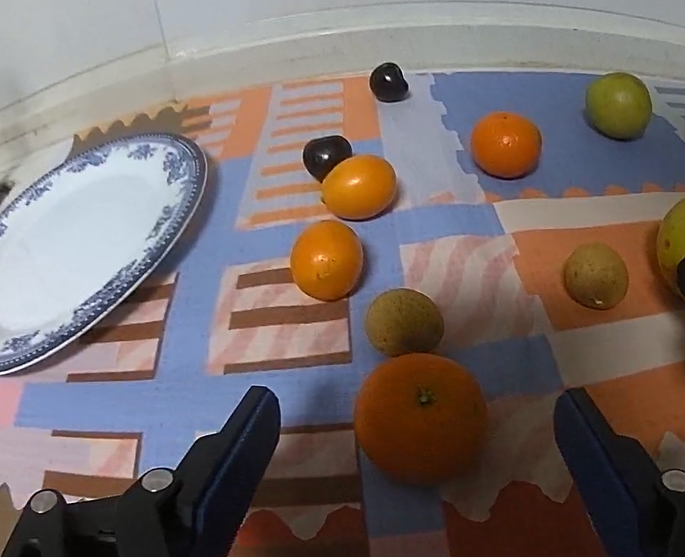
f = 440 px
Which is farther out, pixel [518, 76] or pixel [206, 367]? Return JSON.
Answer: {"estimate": "pixel [518, 76]"}
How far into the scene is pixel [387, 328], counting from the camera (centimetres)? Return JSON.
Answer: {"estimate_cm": 15.0}
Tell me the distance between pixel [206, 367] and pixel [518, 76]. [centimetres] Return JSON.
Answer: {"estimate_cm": 33.0}
